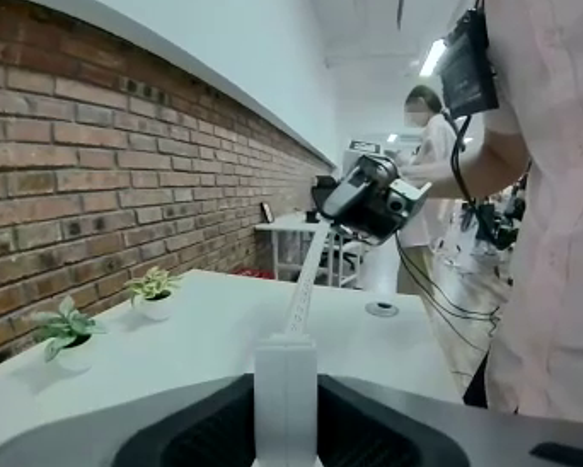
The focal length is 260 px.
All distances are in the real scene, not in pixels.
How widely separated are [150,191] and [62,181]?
0.911ft

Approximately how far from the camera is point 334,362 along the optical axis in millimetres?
315

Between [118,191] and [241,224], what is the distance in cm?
69.0

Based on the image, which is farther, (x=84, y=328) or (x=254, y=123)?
(x=254, y=123)

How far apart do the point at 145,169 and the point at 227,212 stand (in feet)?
1.576

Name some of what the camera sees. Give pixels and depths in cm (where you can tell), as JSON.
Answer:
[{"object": "case", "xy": [285, 421], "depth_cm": 8.5}, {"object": "tape", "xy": [302, 300]}]

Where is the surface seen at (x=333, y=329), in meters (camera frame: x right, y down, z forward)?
(0.069, 0.157, 0.395)

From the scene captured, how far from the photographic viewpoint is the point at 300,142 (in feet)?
5.954

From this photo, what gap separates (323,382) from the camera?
0.092m

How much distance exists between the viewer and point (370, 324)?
1.389 ft

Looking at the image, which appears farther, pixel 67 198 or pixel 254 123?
pixel 254 123

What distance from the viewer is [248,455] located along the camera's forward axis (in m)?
0.083

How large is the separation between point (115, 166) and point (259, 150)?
83.8cm

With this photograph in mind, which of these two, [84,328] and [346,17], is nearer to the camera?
[84,328]

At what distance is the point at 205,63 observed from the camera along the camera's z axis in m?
0.755

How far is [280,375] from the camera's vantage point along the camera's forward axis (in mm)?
90

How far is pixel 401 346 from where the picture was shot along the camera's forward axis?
1.183 feet

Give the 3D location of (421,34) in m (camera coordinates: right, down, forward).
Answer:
(1.675, -2.578, 2.657)
